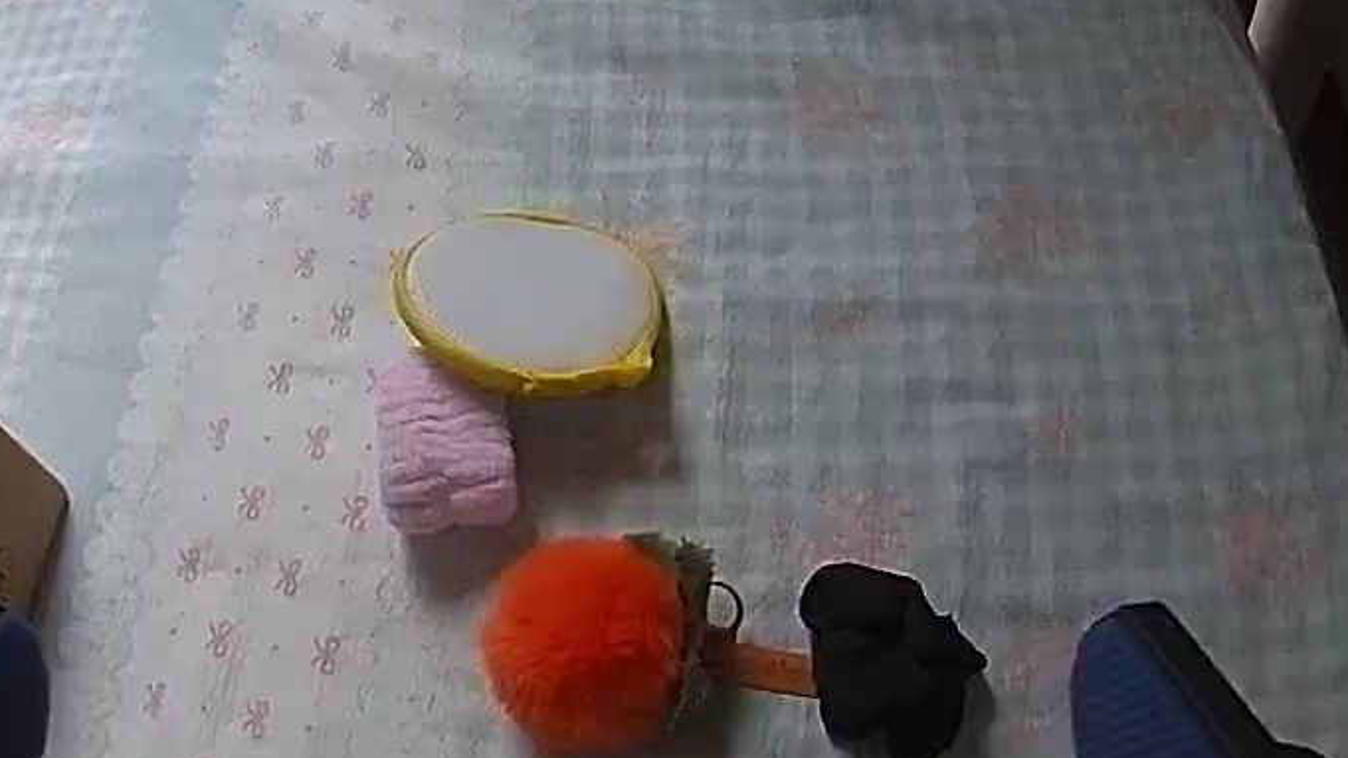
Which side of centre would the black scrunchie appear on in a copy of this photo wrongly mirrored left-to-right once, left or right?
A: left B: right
A: left
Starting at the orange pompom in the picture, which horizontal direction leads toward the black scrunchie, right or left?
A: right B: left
A: right
